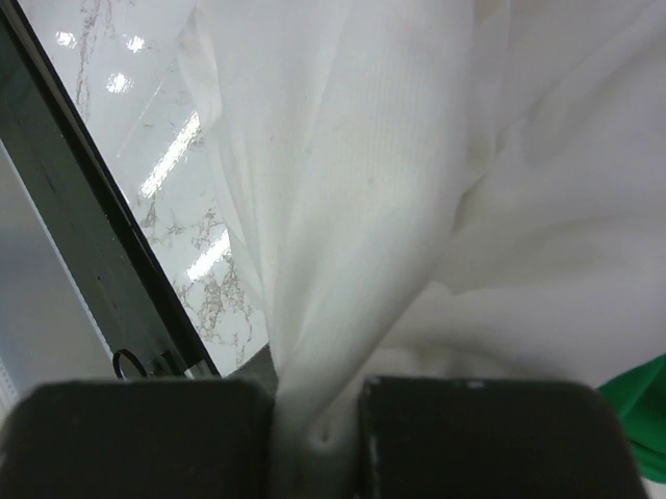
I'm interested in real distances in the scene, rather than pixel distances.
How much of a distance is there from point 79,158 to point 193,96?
0.199m

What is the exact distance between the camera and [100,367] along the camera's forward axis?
487 mm

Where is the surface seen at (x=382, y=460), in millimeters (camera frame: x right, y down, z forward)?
(4, 17, 32)

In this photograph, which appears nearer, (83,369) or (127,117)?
(127,117)

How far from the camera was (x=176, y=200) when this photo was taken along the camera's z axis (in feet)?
1.143

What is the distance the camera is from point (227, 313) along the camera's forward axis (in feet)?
1.133

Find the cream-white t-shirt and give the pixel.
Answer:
(343, 208)

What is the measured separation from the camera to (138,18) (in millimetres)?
322

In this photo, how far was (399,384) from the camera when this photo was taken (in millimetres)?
35

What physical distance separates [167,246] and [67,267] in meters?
0.192

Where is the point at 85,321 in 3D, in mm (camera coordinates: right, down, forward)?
(-292, 85, 480)

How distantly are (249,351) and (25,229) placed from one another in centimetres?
37.9

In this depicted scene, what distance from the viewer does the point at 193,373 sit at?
397 millimetres

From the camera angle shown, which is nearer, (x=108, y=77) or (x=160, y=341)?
(x=108, y=77)

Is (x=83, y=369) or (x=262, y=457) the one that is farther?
(x=83, y=369)

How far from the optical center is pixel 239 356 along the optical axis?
34.9 centimetres

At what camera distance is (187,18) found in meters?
0.288

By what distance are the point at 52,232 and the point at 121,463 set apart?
54.0 cm
